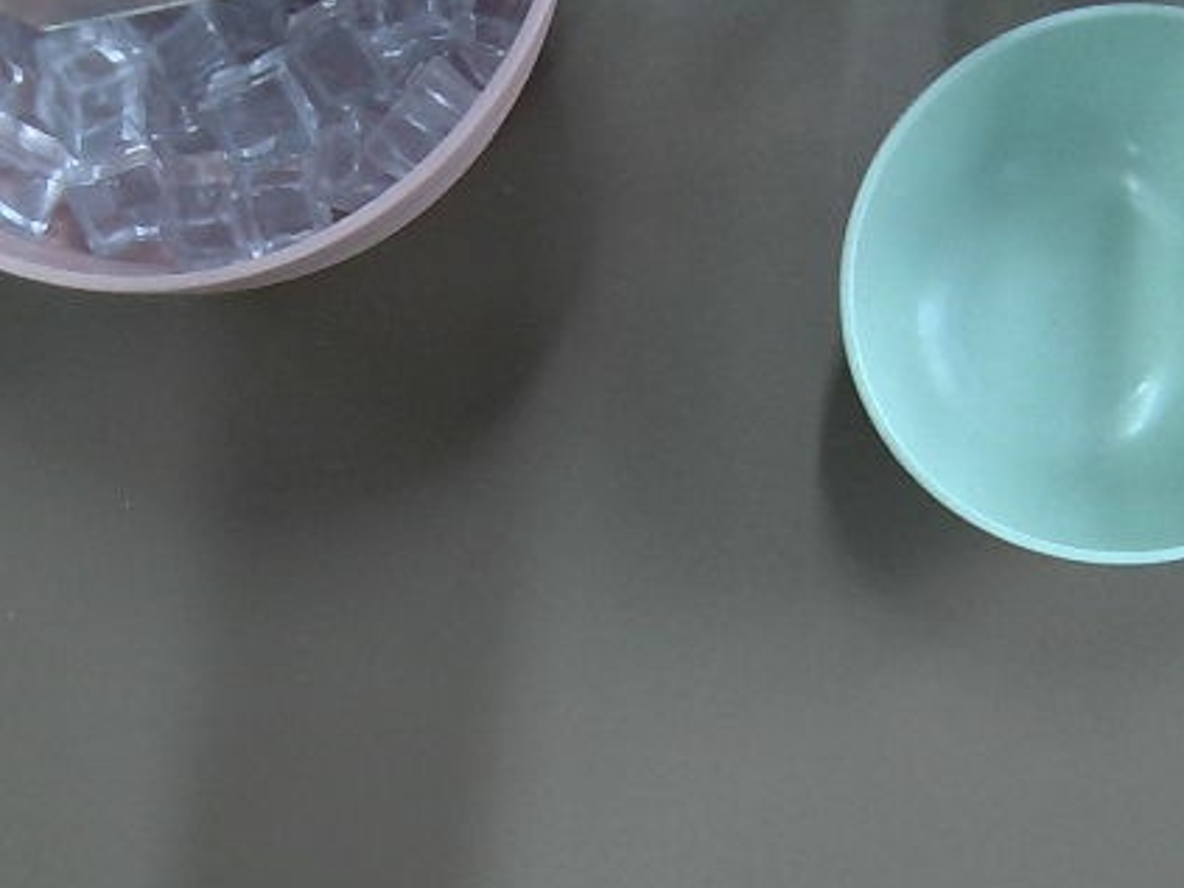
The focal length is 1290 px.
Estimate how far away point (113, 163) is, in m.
0.33
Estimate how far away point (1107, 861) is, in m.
0.37
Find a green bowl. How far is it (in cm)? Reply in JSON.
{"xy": [1126, 284], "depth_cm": 36.4}
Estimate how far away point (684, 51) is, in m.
0.38
